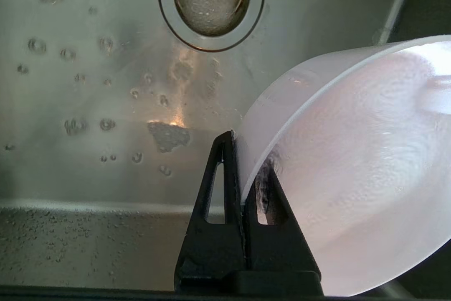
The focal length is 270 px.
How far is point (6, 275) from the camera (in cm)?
23.9
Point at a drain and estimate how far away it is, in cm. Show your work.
Pixel: (213, 23)
Endpoints: (168, 25), (254, 25)
Span in the image = 254 - 168 = 86 px
Physical span ≈ 9.4 cm
Distance = focal length · physical span / span in the image = 270 · 9.4 / 86 = 29.5 cm
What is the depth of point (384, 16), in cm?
32.8
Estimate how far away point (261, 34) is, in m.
0.306
